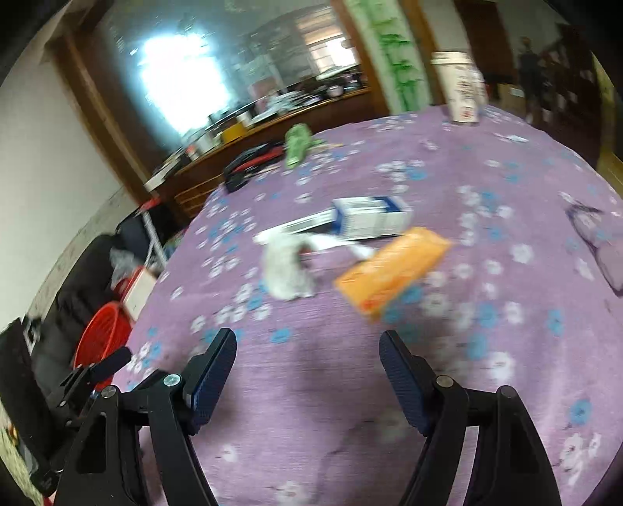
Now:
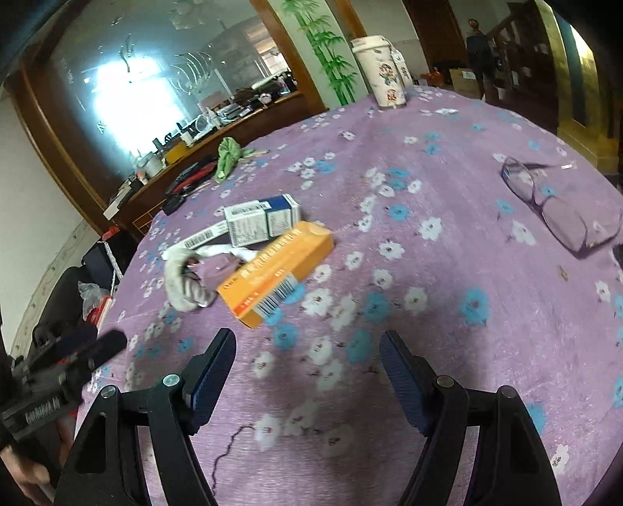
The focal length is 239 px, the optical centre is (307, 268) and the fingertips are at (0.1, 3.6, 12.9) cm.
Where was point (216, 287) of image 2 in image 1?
[334, 279]
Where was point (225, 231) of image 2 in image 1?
[327, 221]
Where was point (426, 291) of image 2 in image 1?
[521, 306]
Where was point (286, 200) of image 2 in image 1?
[394, 202]
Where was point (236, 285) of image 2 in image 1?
[360, 280]
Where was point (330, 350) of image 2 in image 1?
[451, 349]
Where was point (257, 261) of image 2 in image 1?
[380, 259]
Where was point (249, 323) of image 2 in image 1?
[370, 318]
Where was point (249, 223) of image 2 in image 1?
[364, 219]
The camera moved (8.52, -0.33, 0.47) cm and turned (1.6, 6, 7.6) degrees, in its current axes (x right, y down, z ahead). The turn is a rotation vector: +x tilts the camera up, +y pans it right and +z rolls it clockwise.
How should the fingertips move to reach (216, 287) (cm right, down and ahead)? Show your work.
Same point in image 1: (334, 279)
Lens distortion: small
With the camera's turn undone = (334, 279) rotated by (-1.6, -6, -7.6) degrees = (311, 284)
Parallax in x = 311 - 216 = 95 px
Pixels from centre = 311 - 307 = 4 px
Depth = (focal length * move right - pixels from centre * move ahead) / parallax = (239 * 8.52 - 4 * 0.47) / 95 = (2036.28 - 1.88) / 95 = 2034.4 / 95 = 21.4 cm
Right of the camera ≈ -8.6 cm
Down from the camera ≈ 1.8 cm
From the fingertips = (right, down, depth) - fingertips = (-8.6, 1.8, 21.4) - (0.1, 3.6, 12.9) = (-8.7, -1.8, 8.5) cm
Between the fingers? no
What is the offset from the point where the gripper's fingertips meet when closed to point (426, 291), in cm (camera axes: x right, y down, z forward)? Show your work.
Same point in image 1: (521, 306)
Lens distortion: too large to triangulate
Depth by eye ≈ 15.0 cm
Right of the camera ≈ 8.2 cm
Down from the camera ≈ 1.6 cm
From the fingertips = (right, down, depth) - fingertips = (8.2, 1.6, 15.0) - (0.1, 3.6, 12.9) = (8.1, -2.0, 2.1) cm
Between the fingers? no
